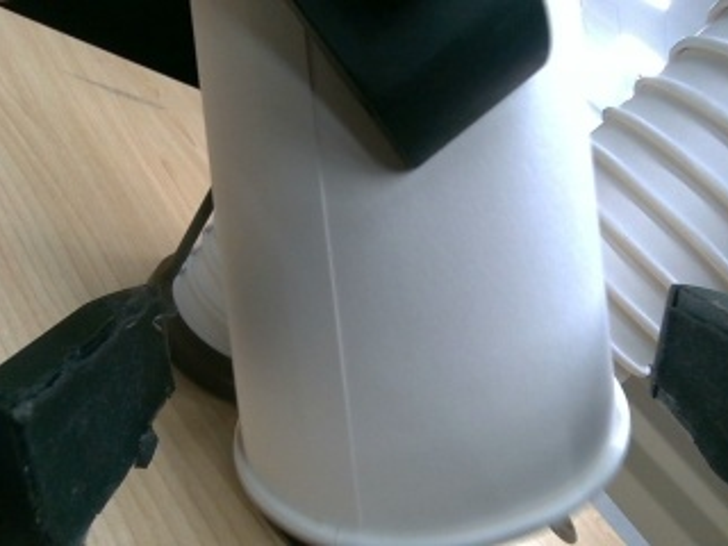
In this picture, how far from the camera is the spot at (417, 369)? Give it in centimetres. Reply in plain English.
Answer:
The spot at (417, 369) has a depth from the camera of 7.5 cm.
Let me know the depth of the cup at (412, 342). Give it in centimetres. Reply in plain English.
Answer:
Measured from the camera, the cup at (412, 342) is 7.4 cm away.
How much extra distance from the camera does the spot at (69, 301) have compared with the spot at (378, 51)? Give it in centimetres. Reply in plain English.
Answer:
From the viewpoint, the spot at (69, 301) is farther than the spot at (378, 51) by approximately 17.2 cm.
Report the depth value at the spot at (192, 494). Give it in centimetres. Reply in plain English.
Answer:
The camera is separated from the spot at (192, 494) by 20.0 cm.
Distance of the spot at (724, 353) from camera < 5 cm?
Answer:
no
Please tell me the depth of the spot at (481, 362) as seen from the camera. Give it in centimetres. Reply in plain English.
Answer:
In camera coordinates, the spot at (481, 362) has a depth of 7.5 cm.
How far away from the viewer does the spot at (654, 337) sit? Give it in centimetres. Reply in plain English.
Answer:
The distance from the camera to the spot at (654, 337) comes out to 16.0 cm.
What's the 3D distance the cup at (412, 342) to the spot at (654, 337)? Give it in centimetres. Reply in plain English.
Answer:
As the crow flies, the cup at (412, 342) to the spot at (654, 337) is 12.4 cm.
